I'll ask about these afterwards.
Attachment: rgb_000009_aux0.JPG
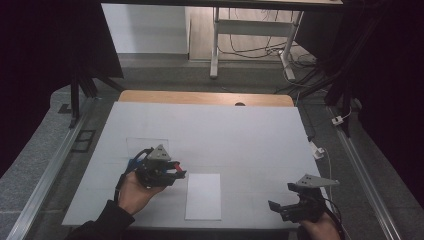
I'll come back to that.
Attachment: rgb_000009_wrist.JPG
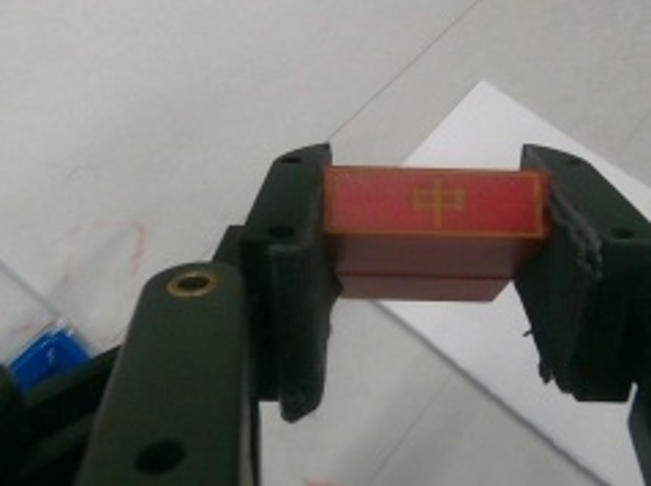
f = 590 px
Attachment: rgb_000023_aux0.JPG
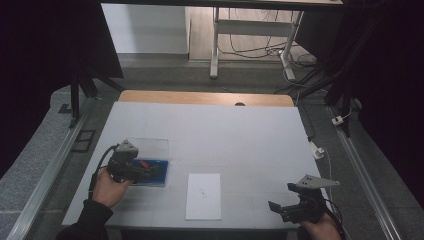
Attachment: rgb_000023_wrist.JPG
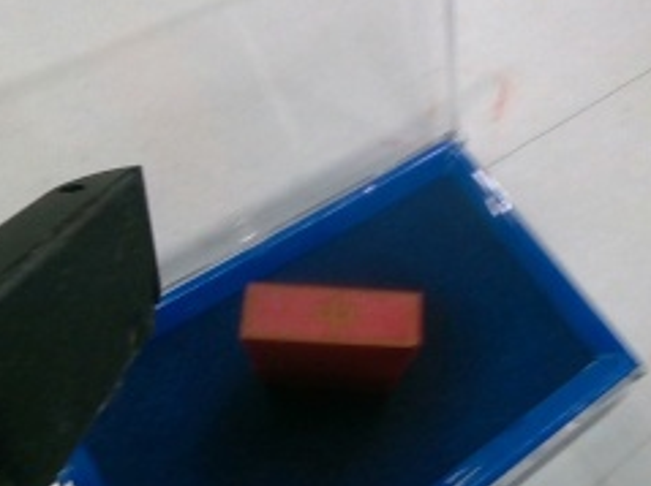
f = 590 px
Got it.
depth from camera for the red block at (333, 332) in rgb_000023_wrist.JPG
0.111 metres
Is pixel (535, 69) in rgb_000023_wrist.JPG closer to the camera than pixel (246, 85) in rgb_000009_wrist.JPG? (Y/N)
Y
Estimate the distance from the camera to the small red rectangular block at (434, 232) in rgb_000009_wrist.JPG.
0.097 metres
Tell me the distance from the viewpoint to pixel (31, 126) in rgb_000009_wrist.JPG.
0.234 metres
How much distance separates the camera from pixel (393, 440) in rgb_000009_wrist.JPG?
0.183 metres
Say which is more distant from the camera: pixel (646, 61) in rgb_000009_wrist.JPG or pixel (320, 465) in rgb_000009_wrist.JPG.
pixel (646, 61) in rgb_000009_wrist.JPG
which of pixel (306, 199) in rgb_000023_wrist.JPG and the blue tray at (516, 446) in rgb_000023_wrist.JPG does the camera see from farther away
pixel (306, 199) in rgb_000023_wrist.JPG
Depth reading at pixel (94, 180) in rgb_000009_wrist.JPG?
0.224 metres
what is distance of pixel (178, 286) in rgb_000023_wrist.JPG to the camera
0.152 metres
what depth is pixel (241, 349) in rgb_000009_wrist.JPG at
0.068 metres
